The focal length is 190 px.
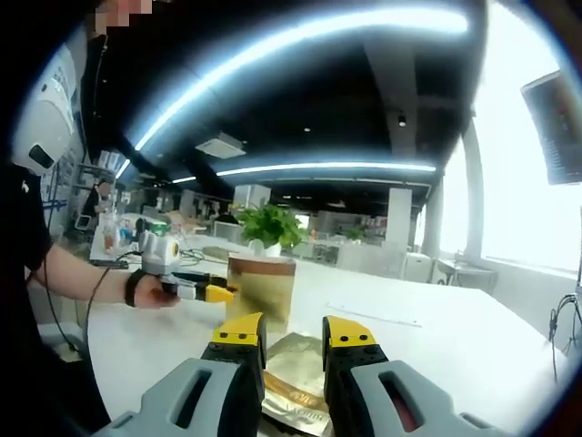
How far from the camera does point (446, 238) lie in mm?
2808

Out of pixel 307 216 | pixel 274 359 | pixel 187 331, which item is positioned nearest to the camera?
pixel 274 359

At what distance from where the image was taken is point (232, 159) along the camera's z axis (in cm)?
442.9

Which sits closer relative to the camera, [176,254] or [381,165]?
[176,254]

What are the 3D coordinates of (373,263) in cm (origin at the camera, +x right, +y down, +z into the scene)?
(46.2, 25.3, 116.1)

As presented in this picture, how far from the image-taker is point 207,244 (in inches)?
49.30

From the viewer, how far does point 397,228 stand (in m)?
4.958

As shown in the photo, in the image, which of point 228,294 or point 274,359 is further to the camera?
point 228,294

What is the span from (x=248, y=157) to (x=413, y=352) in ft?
15.306

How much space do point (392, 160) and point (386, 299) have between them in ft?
12.369

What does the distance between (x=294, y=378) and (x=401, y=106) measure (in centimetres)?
299.7

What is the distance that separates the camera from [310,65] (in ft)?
5.643

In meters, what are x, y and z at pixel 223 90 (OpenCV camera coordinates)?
(-1.155, -1.978, 2.178)

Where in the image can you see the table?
[455,346]

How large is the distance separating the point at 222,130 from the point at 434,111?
372.3 cm

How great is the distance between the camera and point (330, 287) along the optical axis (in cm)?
72.6

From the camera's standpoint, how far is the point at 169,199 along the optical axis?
501.3 centimetres

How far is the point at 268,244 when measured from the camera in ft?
3.098
